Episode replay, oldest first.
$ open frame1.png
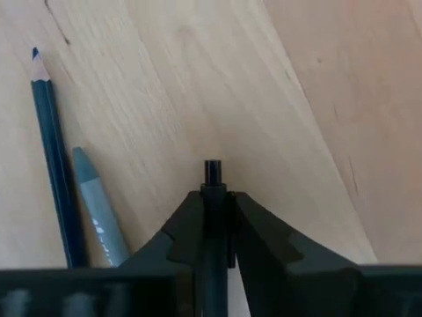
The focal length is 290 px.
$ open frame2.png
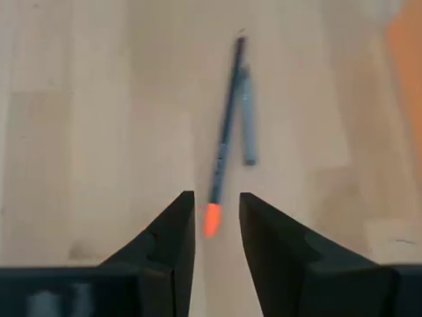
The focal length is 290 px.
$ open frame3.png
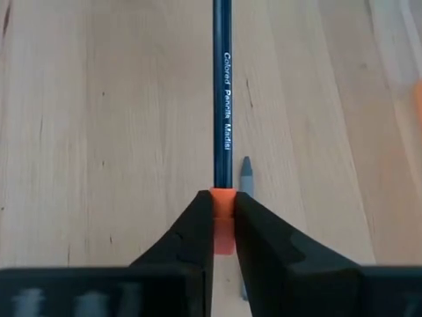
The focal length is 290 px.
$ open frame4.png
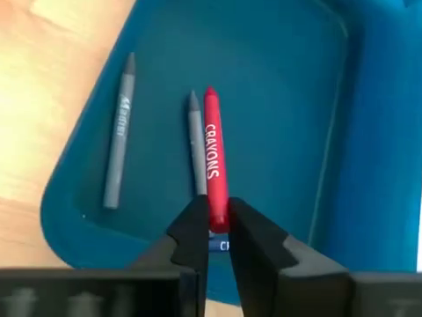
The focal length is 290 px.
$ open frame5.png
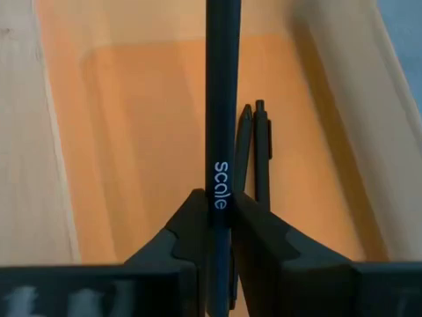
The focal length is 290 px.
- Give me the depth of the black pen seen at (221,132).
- roughly 9.1 cm
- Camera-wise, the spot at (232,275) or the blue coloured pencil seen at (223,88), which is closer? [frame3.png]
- the blue coloured pencil seen at (223,88)
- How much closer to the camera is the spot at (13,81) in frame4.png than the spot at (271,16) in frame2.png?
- 14.0 cm
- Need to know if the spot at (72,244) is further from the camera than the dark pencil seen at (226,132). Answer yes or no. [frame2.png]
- no
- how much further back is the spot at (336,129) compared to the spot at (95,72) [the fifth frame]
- roughly 3.5 cm
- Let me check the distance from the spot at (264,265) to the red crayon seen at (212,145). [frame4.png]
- roughly 5.8 cm
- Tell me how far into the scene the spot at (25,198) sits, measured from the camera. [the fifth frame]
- roughly 15.7 cm
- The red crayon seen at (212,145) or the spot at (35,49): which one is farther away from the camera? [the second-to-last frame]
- the spot at (35,49)
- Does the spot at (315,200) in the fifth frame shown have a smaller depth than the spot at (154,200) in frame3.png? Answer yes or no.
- no
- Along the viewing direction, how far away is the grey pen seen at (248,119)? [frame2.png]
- roughly 24.3 cm
